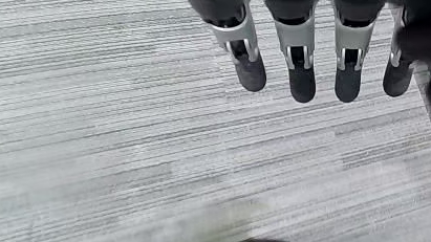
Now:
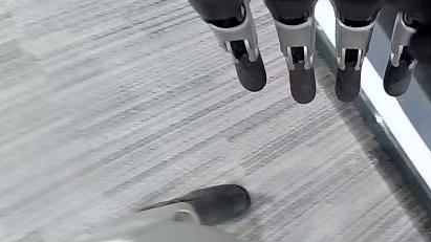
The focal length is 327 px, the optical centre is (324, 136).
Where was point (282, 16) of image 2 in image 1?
on the gripper
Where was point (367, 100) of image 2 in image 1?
out of view
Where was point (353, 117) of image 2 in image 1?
out of view
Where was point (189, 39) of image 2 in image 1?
[327, 41]
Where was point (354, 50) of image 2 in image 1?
on the gripper
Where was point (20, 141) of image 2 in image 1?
[177, 86]
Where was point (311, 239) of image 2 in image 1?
out of view
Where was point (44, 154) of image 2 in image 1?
[193, 102]
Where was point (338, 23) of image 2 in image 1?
on the gripper
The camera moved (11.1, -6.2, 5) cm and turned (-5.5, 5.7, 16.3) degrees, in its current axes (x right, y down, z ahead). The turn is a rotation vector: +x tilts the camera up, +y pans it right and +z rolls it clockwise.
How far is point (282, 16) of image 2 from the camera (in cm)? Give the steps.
In image 1: it moves with the camera, so can't triangulate
Estimated depth ~ 12.3 cm
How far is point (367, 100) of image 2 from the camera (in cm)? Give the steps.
In image 1: out of view, so can't triangulate
Estimated depth ~ 48.2 cm
